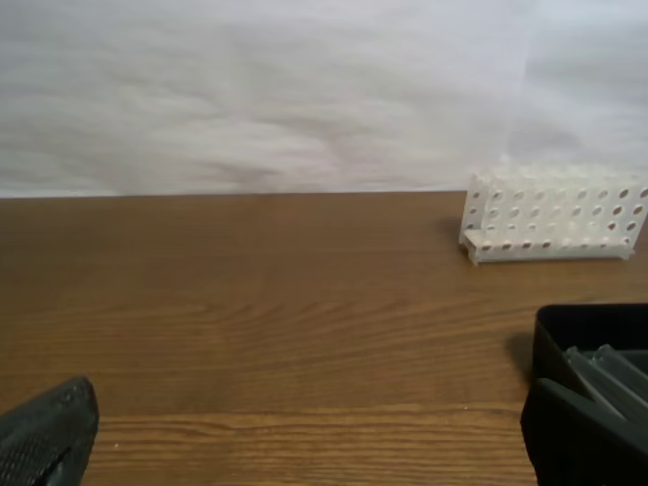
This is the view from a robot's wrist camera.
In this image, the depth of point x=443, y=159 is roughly 62.6 centimeters.
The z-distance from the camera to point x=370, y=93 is 57.4 centimeters.
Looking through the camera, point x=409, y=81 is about 56.9 centimeters away.
